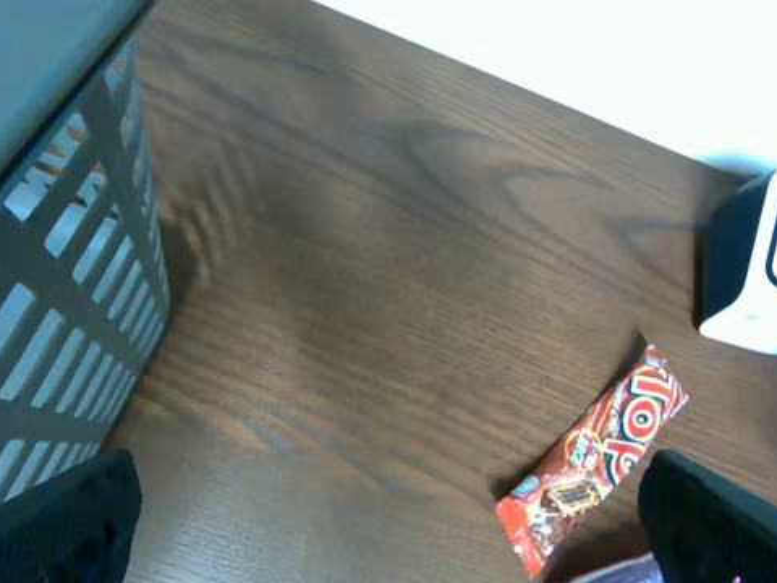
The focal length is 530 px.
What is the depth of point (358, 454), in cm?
33.5
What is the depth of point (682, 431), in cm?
39.3
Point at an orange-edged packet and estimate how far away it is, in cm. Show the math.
Location: (596, 454)
Edge pixels: (514, 543), (672, 376)
Apparent size = sqrt((672 - 514)^2 + (543 - 376)^2) = 230 px
Real size ≈ 16.0 cm
Depth = focal length * real size / apparent size = 530 * 16.0 / 230 = 36.9 cm
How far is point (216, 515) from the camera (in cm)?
30.6
